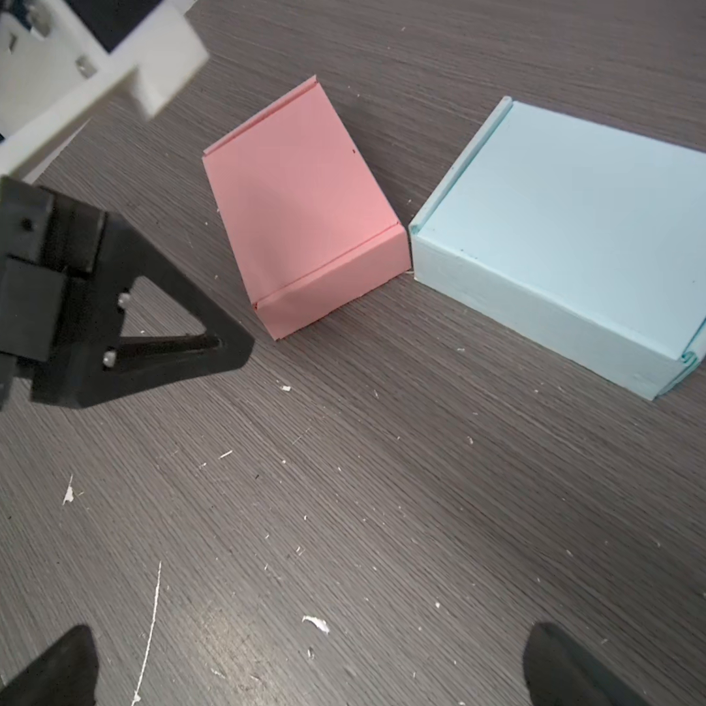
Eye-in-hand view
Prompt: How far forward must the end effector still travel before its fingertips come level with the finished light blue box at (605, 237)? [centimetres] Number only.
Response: 16.6

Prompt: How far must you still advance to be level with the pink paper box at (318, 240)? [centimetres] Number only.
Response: 22.7

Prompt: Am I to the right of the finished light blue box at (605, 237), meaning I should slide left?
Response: No

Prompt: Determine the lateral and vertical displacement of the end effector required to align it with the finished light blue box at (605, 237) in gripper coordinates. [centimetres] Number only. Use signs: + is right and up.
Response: 14.9, 5.5

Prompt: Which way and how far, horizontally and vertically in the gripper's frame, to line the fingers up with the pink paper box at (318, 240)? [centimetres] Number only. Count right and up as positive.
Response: 0.6, 4.5

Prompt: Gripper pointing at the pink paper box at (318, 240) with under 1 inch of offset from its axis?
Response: No

